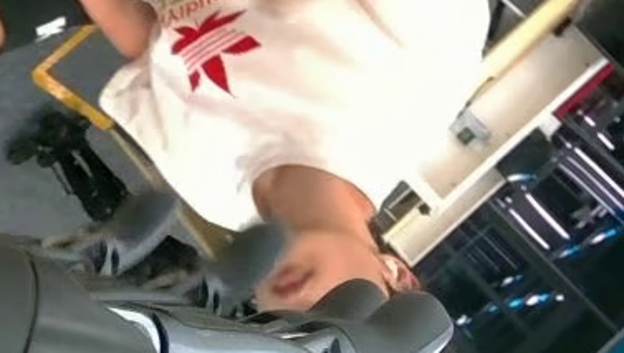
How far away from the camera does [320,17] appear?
2.513ft

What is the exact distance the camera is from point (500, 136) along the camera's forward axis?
2784 millimetres

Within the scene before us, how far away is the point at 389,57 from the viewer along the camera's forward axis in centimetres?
75.6

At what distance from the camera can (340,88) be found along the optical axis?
0.761m

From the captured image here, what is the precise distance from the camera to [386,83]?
76.0cm

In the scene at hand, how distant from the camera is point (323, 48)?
0.763 metres

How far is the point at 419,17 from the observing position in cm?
73.5

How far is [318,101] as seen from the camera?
2.507 feet
